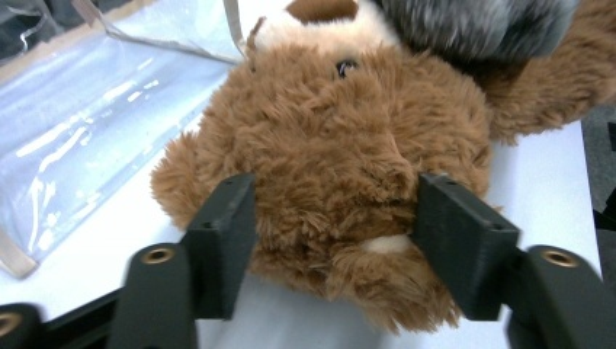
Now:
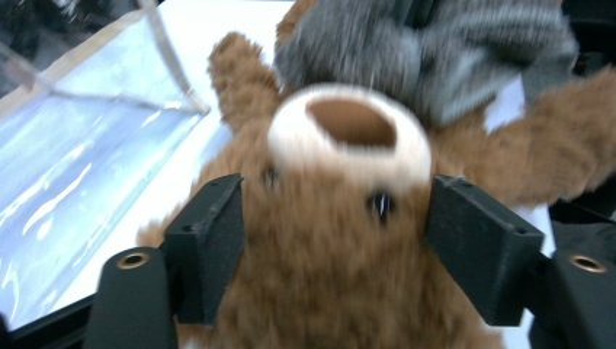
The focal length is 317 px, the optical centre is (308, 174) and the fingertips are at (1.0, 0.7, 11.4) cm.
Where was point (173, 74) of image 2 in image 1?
[230, 21]
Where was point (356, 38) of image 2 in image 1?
out of view
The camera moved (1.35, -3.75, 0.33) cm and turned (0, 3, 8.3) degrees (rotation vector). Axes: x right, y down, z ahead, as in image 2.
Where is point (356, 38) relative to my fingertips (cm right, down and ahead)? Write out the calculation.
In image 1: out of view, so can't triangulate
Depth by eye ~ 14.8 cm
Right of the camera = (x - centre x) * depth / focal length = (356 - 308) * 14.8 / 317 = 2.2 cm
Down from the camera = (y - centre y) * depth / focal length = (38 - 174) * 14.8 / 317 = -6.3 cm
From the fingertips = (right, down, depth) - fingertips = (2.2, -6.3, 14.8) - (1.0, 0.7, 11.4) = (1.2, -7.0, 3.4) cm
Between the fingers? no
